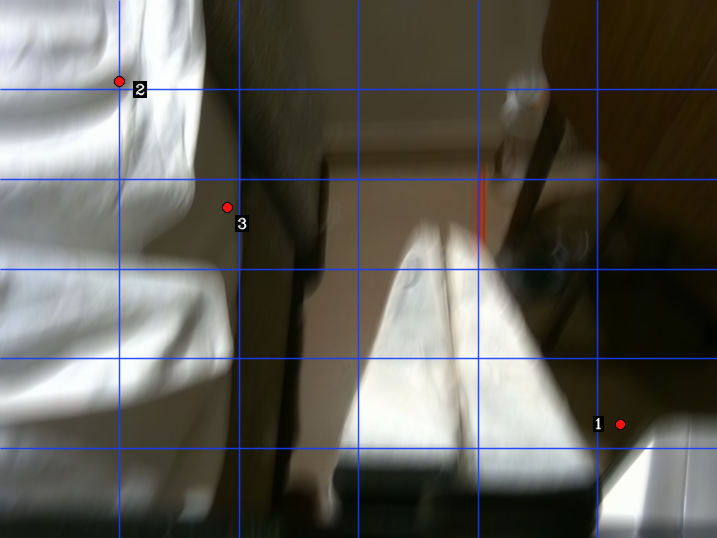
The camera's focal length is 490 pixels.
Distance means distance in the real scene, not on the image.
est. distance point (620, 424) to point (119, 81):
0.732 metres.
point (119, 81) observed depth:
0.287 metres.
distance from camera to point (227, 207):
0.461 metres.
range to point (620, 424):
0.679 metres.
